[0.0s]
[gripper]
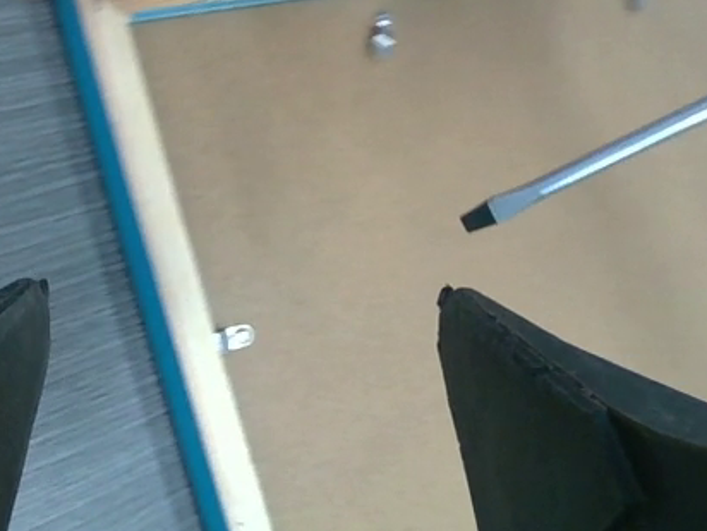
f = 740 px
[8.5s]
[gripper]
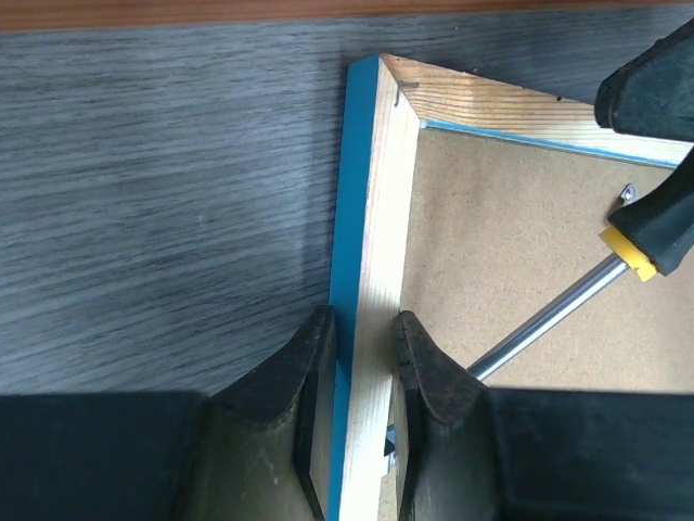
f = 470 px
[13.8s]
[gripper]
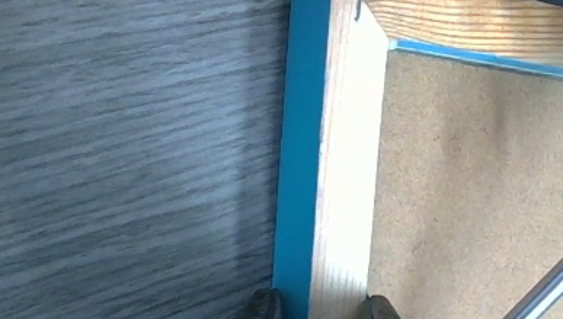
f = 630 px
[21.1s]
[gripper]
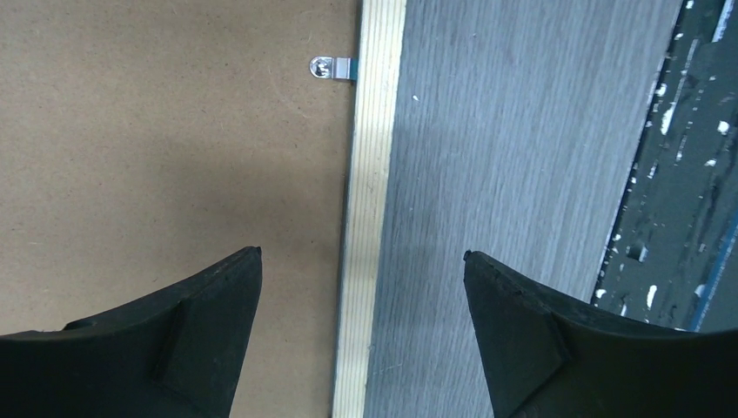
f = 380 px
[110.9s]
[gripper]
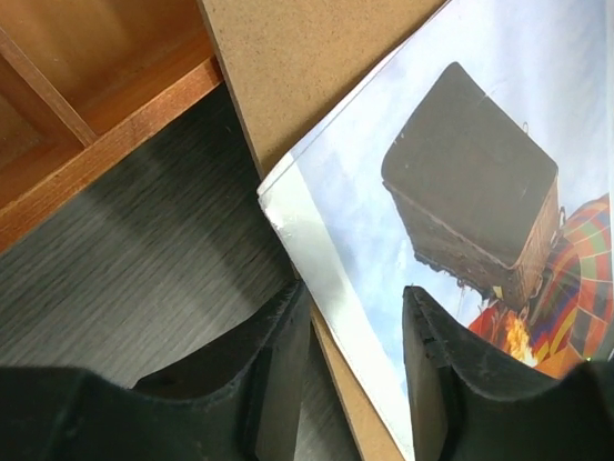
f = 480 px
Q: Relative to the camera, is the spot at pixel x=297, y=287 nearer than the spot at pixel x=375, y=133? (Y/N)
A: Y
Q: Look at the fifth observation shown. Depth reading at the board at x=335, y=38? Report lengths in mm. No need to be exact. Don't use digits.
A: one hundred thirty-seven millimetres
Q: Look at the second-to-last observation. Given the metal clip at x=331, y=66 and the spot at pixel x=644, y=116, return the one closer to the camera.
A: the metal clip at x=331, y=66
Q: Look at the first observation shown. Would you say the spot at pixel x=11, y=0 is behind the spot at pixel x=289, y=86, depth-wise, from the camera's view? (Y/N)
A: N
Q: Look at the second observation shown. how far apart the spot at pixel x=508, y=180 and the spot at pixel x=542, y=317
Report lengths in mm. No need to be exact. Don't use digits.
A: fifty-five millimetres
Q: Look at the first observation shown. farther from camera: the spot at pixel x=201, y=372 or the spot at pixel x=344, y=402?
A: the spot at pixel x=344, y=402
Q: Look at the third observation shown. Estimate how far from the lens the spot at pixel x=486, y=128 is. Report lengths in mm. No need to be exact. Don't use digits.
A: one hundred sixty-three millimetres
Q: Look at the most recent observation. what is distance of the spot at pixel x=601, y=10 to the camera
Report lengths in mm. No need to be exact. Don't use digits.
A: two hundred seventy-seven millimetres
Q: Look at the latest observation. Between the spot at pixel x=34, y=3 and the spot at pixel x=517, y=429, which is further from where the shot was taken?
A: the spot at pixel x=34, y=3
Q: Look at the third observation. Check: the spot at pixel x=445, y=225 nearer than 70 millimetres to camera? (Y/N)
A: N
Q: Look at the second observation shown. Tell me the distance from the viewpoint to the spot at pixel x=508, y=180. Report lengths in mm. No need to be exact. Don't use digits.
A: one hundred sixty-seven millimetres
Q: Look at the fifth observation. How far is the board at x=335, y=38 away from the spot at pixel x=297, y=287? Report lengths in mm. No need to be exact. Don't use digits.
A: seventy-one millimetres
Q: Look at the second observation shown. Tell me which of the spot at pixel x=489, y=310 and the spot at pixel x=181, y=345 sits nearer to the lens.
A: the spot at pixel x=181, y=345
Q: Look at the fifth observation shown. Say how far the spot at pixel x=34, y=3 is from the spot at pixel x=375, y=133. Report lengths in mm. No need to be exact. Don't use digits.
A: ninety-nine millimetres
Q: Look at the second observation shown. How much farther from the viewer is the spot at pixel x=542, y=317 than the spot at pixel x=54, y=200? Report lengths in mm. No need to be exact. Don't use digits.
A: twenty-one millimetres
